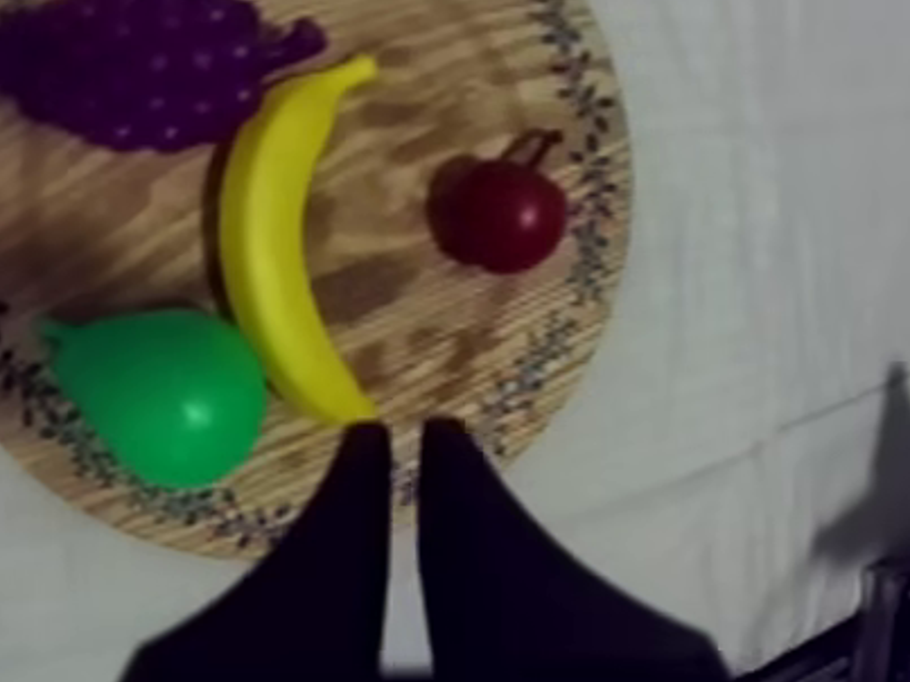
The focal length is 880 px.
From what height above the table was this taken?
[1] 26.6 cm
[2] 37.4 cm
[2]
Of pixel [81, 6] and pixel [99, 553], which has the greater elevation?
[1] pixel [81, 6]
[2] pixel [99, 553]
[1]
